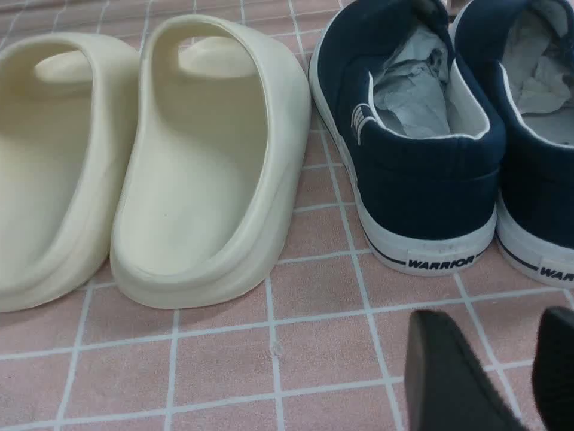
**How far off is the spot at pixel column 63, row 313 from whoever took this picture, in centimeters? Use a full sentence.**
In camera coordinates, the spot at pixel column 63, row 313 has a depth of 28.4 centimeters.

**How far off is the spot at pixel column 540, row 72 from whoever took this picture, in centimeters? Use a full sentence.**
In camera coordinates, the spot at pixel column 540, row 72 has a depth of 31.0 centimeters.

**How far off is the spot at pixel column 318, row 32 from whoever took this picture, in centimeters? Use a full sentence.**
In camera coordinates, the spot at pixel column 318, row 32 has a depth of 49.7 centimeters.

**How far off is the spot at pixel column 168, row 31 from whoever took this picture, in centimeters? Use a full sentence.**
In camera coordinates, the spot at pixel column 168, row 31 has a depth of 32.9 centimeters.

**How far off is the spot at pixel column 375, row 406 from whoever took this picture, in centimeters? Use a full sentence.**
In camera coordinates, the spot at pixel column 375, row 406 has a depth of 23.6 centimeters.

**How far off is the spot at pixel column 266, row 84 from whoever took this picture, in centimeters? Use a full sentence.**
In camera coordinates, the spot at pixel column 266, row 84 has a depth of 32.2 centimeters.

